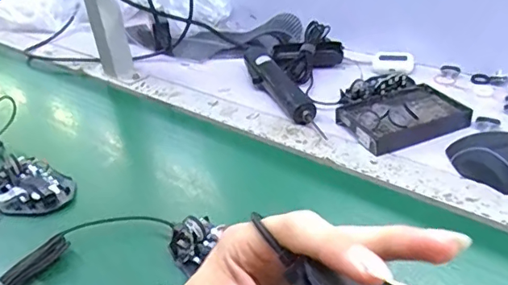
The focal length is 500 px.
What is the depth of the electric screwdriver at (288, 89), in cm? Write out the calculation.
Edges: (246, 51), (326, 139)
True size parallel to the image plane ≈ 16.7 cm
Size in pixels = √((326 − 246)² + (139 − 51)²) = 119 px
Distance = focal length × true size / size in pixels = 500 × 16.7 / 119 = 70.2 cm
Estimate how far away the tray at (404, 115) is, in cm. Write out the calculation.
Edges: (355, 138), (468, 107)
True size parallel to the image plane ≈ 14.3 cm
Size in pixels = √((468 − 355)² + (138 − 107)²) = 117 px
Distance = focal length × true size / size in pixels = 500 × 14.3 / 117 = 61.1 cm
